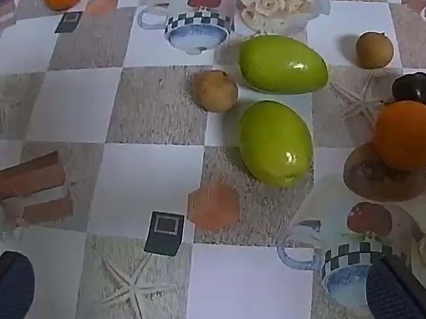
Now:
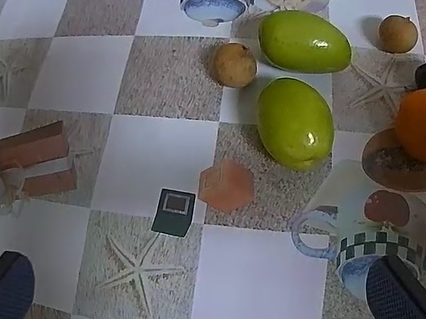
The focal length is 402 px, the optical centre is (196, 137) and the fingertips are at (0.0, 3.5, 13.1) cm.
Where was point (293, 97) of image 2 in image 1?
[272, 119]
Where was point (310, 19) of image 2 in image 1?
[287, 42]
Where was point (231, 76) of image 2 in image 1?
[214, 102]
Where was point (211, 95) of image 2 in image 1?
[196, 120]
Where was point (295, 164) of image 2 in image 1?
[277, 181]
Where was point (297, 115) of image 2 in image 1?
[276, 135]
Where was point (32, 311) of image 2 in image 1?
out of view
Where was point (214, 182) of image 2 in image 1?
[201, 203]
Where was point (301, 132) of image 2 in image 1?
[280, 152]
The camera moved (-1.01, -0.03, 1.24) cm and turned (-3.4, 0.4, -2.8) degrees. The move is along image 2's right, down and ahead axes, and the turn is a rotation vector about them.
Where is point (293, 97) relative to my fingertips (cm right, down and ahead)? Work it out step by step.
In image 1: (272, 119)
Lens distortion: too large to triangulate
Estimated depth ≈ 20.0 cm
Right of the camera = (x - centre x) · depth / focal length = (293 - 196) · 20.0 / 402 = 4.8 cm
Down from the camera = (y - centre y) · depth / focal length = (97 - 137) · 20.0 / 402 = -2.0 cm
From the fingertips = (right, down, depth) - fingertips = (4.8, -2.0, 20.0) - (0.0, 3.5, 13.1) = (4.8, -5.5, 6.9) cm
Between the fingers? no
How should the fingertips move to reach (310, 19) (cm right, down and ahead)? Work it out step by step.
In image 1: (287, 42)
Lens distortion: too large to triangulate
Estimated depth ≈ 22.0 cm
Right of the camera ≈ 6.6 cm
Down from the camera ≈ -6.9 cm
From the fingertips = (right, down, depth) - fingertips = (6.6, -6.9, 22.0) - (0.0, 3.5, 13.1) = (6.6, -10.4, 8.9) cm
Between the fingers? no
